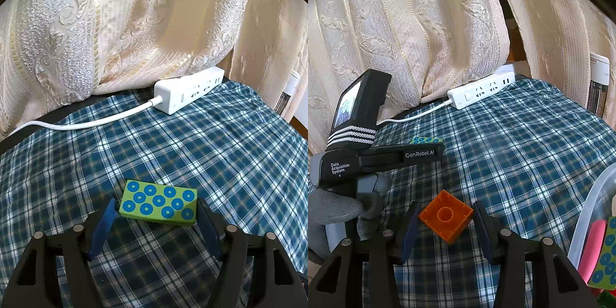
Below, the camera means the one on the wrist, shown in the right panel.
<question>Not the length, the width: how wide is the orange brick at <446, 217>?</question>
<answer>~3.4 cm</answer>
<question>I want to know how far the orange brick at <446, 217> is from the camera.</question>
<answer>~11.1 cm</answer>
